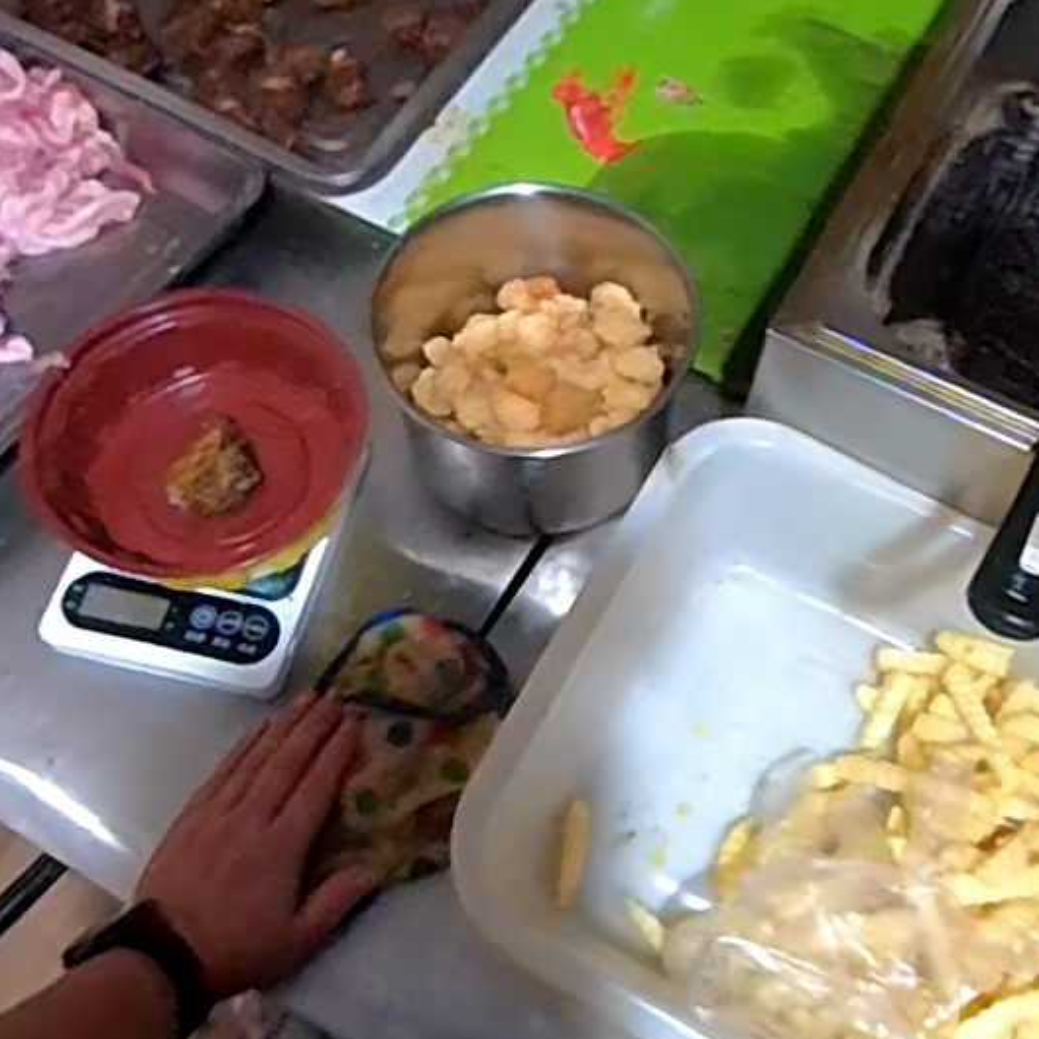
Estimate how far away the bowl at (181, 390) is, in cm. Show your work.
Edge pixels: (19, 438), (365, 438)
Physical size ≈ 19.6 cm
Apparent size = 365 - 19 = 346 px
Focal length ≈ 1100 px
Distance from the camera = focal length × physical size / apparent size = 1100 × 19.6 / 346 = 62.3 cm
